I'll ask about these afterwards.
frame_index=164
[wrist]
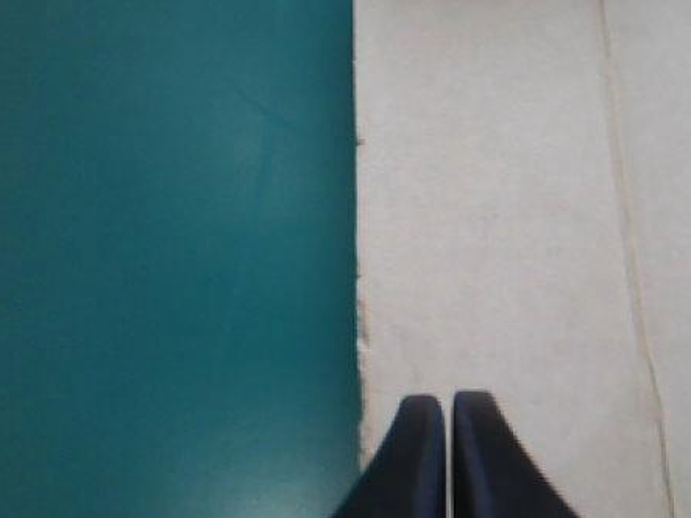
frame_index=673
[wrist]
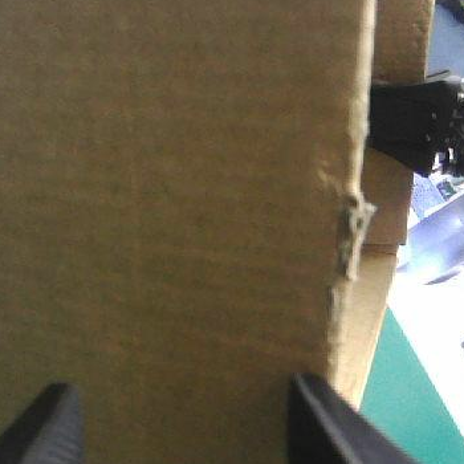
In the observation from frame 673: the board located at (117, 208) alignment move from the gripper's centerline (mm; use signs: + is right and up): (-13, 38)
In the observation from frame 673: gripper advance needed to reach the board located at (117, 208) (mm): 14
